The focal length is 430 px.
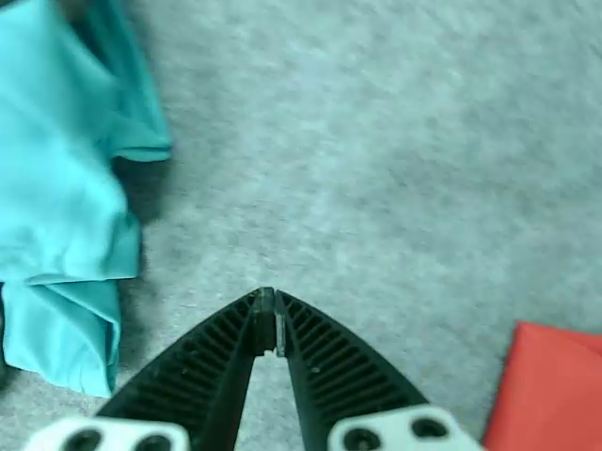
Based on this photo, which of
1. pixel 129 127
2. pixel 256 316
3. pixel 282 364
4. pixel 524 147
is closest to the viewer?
pixel 256 316

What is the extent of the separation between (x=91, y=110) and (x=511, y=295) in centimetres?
19.3

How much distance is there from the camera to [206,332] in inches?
4.16

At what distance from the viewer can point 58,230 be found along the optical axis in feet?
0.439

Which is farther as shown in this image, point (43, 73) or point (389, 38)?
point (389, 38)

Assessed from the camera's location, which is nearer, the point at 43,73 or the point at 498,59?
the point at 43,73

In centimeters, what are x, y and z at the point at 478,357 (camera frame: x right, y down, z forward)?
(9.1, 6.7, 21.1)

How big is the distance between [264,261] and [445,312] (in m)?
0.089

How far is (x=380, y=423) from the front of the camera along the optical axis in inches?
2.89

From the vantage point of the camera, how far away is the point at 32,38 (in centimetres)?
11.9

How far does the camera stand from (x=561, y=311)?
20.6cm

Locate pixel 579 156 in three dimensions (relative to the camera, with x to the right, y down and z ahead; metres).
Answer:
(0.126, -0.028, 0.188)

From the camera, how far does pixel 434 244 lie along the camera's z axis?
0.196 m

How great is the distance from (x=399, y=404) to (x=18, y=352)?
18.1 centimetres

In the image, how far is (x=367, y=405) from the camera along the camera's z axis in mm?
81

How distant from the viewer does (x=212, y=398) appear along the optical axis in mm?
84

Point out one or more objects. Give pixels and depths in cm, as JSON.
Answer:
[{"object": "crumpled teal shirt", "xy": [56, 187], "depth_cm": 13.1}]

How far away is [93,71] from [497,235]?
0.574ft
